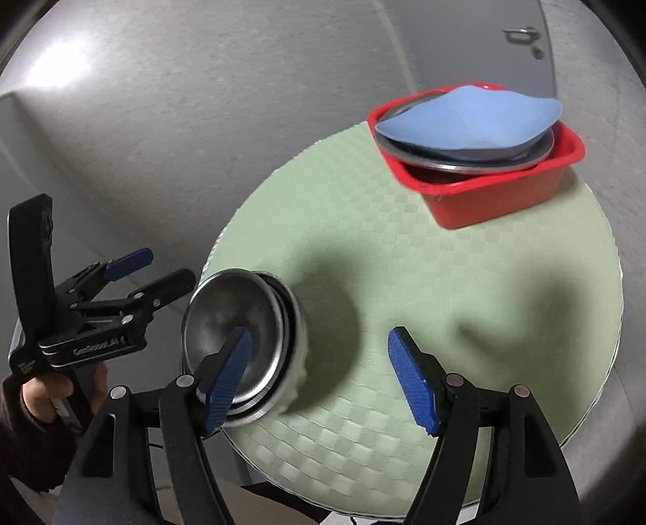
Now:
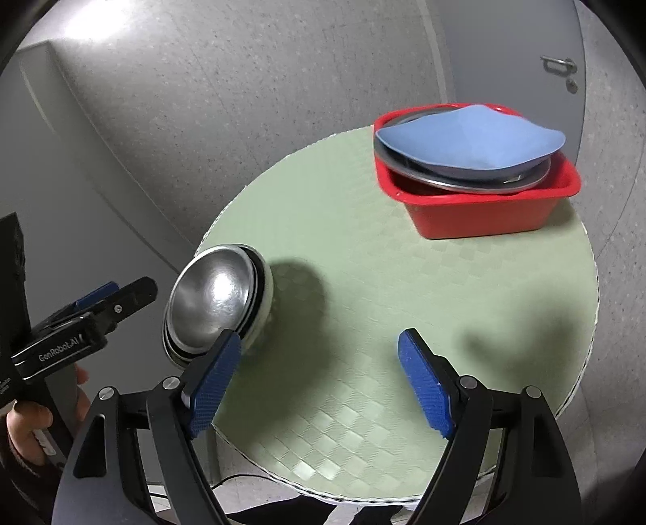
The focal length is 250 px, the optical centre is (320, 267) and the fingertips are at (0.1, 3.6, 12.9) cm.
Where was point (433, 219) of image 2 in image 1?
[455, 206]
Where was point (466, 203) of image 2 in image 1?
[490, 185]
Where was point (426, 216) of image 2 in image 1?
[448, 205]
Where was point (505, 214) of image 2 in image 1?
[521, 190]
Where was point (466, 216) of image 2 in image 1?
[488, 198]
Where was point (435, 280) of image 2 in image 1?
[469, 270]
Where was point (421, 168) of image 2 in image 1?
[438, 155]
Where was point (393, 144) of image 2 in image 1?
[398, 136]
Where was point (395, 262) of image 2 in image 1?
[423, 259]
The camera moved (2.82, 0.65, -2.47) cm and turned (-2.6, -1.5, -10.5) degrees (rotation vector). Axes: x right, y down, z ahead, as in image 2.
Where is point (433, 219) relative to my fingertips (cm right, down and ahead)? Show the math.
In image 1: (455, 206)
Lens distortion: too large to triangulate
Estimated depth ≈ 20.8 cm
Right of the camera ≈ 10.3 cm
Down from the camera ≈ -4.4 cm
From the fingertips = (right, down, depth) − fingertips = (10.3, -4.4, 20.8) − (0.1, 3.6, 12.9) = (10.2, -8.0, 7.9) cm
If I closed now, would that point be between the fingertips? no
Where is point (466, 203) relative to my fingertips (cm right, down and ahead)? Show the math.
In image 1: (490, 185)
Lens distortion: too large to triangulate
Estimated depth ≈ 16.7 cm
Right of the camera ≈ 11.4 cm
Down from the camera ≈ -5.0 cm
From the fingertips = (right, down, depth) − fingertips = (11.4, -5.0, 16.7) − (0.1, 3.6, 12.9) = (11.3, -8.6, 3.8) cm
If I closed now, would that point be between the fingertips? no
